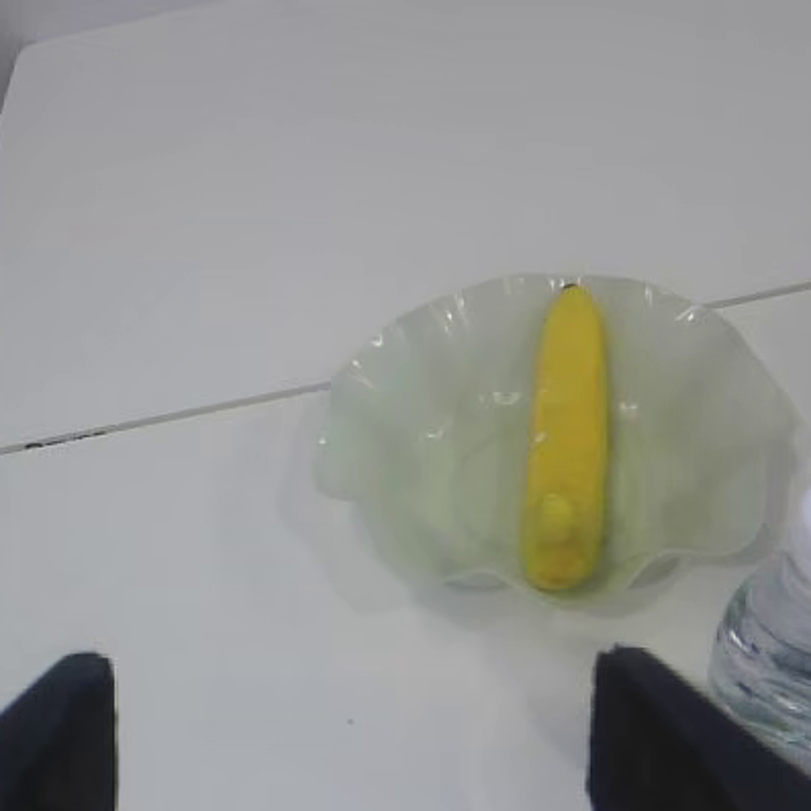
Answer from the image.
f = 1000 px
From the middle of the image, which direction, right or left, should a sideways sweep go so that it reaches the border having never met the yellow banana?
Left.
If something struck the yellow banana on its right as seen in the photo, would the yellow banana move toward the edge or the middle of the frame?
The middle.
